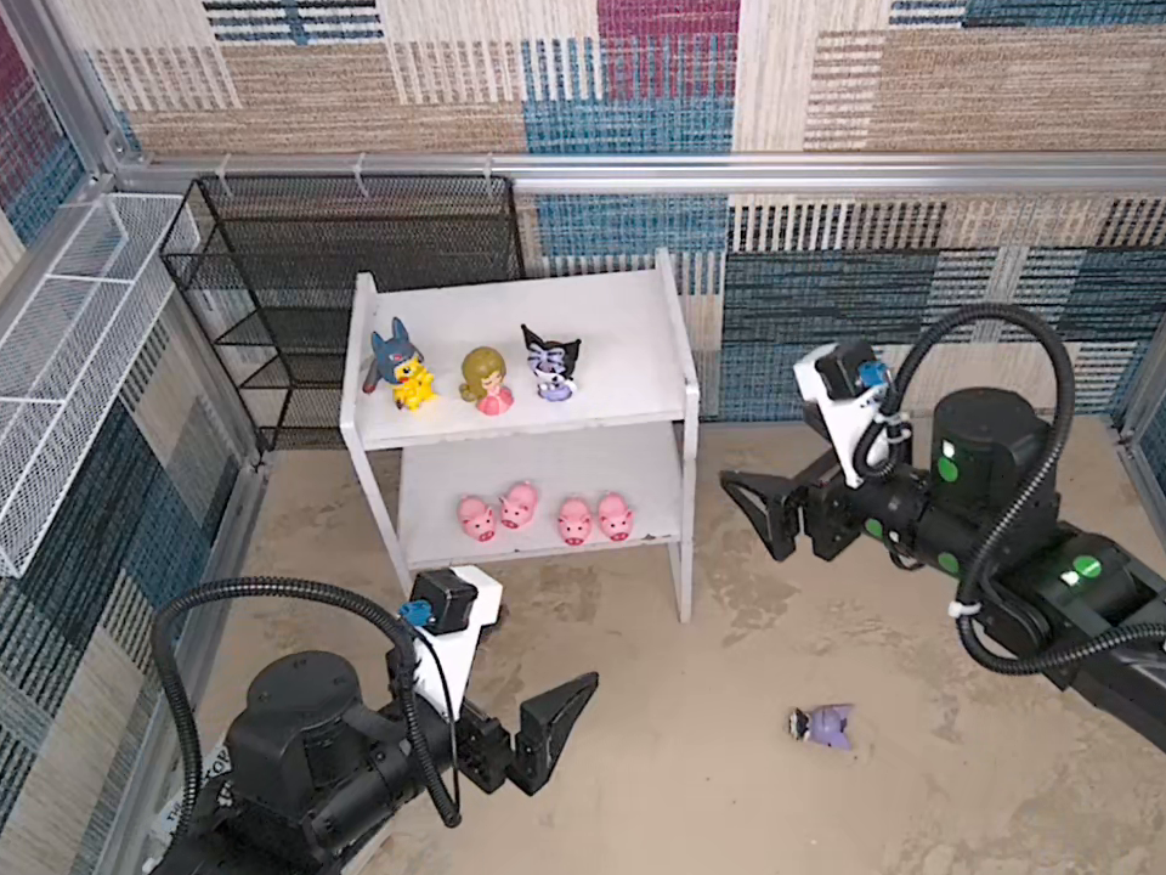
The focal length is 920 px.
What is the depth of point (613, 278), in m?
0.88
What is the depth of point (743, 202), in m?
1.03
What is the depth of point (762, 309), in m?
1.14
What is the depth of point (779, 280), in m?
1.11
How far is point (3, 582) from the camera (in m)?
0.80
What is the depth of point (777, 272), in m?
1.10
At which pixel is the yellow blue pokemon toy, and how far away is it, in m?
(397, 362), 0.749 m
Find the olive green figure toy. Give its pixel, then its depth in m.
(482, 366), 0.753 m
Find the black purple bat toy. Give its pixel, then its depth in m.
(552, 361), 0.749 m
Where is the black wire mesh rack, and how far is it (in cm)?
(273, 264), 106.4 cm
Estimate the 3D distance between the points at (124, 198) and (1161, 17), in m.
1.04
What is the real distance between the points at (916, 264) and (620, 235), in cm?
35.4
